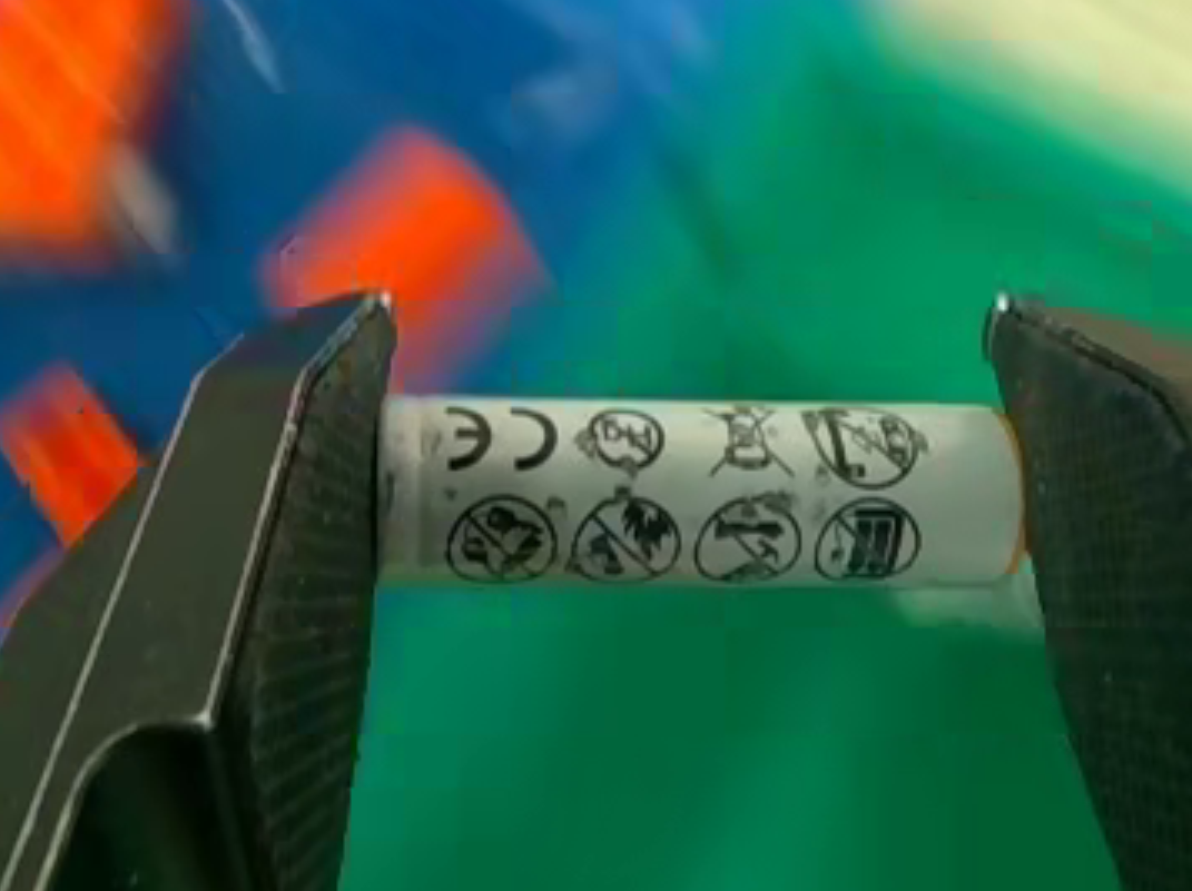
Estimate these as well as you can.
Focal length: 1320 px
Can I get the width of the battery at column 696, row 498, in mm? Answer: ~13 millimetres
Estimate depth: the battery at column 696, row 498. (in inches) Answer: ~3.7 inches
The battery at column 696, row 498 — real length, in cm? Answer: ~4.6 centimetres
